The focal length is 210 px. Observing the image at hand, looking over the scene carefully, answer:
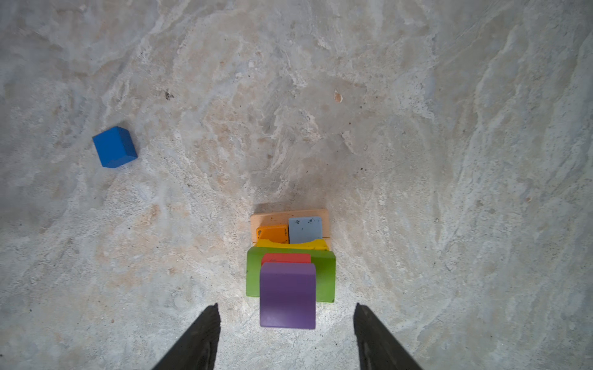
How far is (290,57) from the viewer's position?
209 millimetres

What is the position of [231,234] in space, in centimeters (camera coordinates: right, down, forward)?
(-5.7, 3.5, 21.7)

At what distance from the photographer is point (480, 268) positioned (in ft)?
0.659

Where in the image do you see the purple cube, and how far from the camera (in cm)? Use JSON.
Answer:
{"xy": [288, 295], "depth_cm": 11.5}

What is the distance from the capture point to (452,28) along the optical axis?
199 millimetres

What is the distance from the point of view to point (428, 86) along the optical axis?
201 millimetres

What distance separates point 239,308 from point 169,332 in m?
0.081

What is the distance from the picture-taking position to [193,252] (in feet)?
0.722

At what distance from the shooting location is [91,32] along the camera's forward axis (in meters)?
0.223

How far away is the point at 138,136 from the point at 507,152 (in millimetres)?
369

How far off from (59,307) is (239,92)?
29.8 centimetres

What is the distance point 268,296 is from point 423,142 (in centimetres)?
19.6

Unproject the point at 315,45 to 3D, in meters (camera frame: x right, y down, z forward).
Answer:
(0.029, -0.143, 0.208)

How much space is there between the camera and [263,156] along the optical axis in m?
0.213

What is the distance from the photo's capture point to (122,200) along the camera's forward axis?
0.737ft
